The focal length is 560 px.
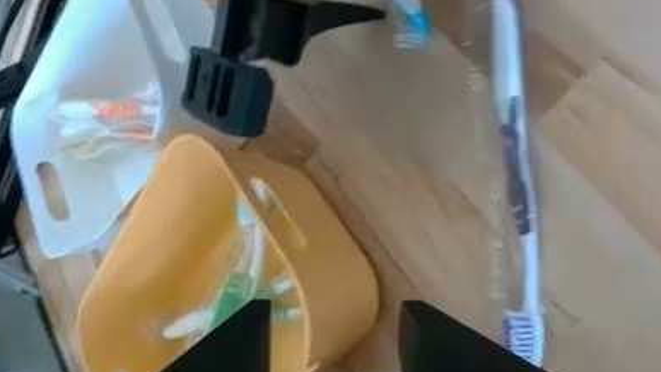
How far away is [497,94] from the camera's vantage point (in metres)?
0.270

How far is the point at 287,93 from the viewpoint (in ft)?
1.169

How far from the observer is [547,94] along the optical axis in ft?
0.840

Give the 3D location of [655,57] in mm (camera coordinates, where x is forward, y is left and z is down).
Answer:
(230, -126, -50)

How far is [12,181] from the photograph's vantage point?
61.7 cm

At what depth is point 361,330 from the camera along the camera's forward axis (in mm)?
288

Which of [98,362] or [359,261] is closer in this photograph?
[359,261]

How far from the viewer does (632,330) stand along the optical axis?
0.759 feet

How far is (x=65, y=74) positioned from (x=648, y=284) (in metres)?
0.388

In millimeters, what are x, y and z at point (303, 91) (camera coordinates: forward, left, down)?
(348, 18, -58)

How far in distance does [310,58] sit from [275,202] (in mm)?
105

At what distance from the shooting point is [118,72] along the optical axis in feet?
1.272

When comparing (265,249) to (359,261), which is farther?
(265,249)

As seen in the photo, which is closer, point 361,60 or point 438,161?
point 438,161

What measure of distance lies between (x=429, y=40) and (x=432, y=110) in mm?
36

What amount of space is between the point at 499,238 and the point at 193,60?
0.547 feet

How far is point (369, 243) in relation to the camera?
1.029ft

